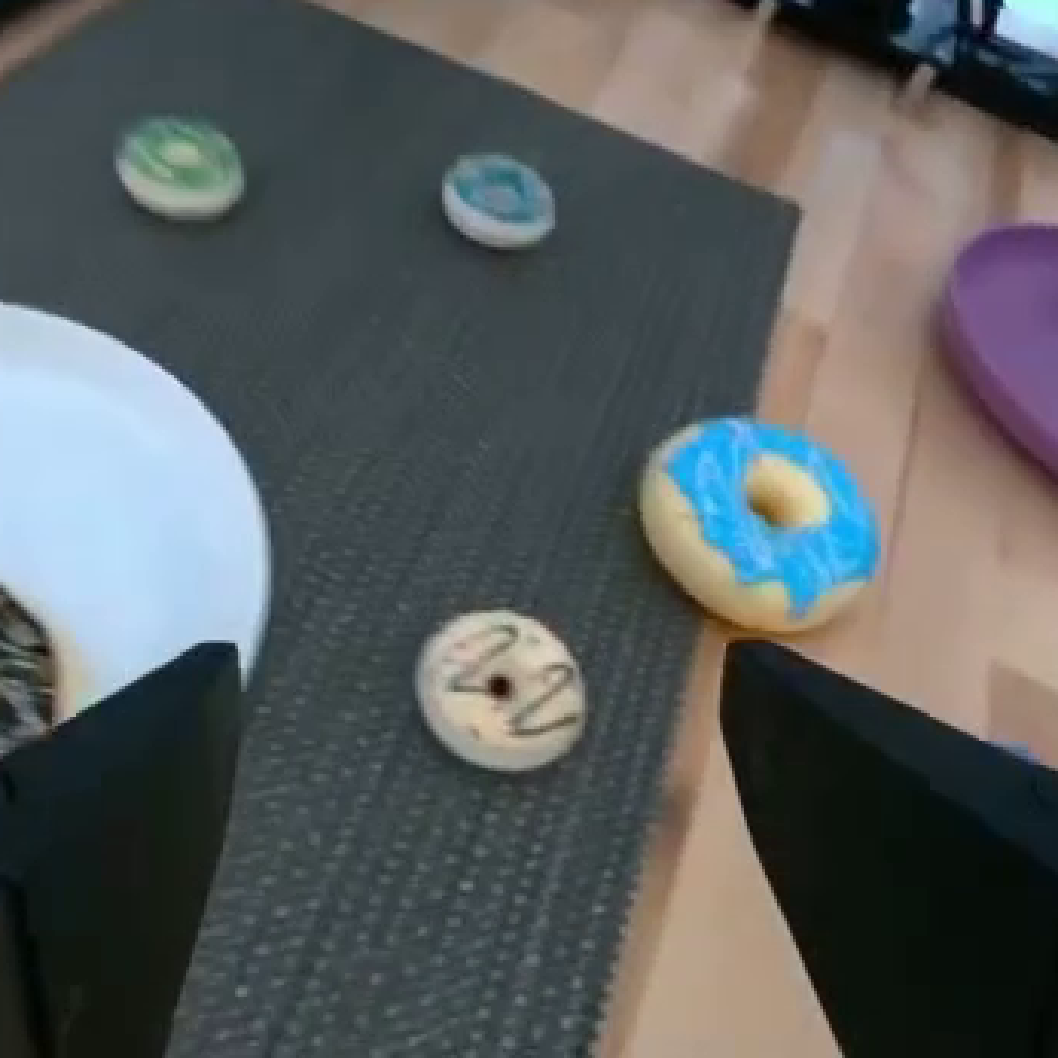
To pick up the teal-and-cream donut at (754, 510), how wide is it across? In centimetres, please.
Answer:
8 centimetres
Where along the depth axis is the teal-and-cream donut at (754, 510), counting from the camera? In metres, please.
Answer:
0.34 metres
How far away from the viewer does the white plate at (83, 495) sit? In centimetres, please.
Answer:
30 centimetres
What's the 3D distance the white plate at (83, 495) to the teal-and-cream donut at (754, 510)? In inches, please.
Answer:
9 inches
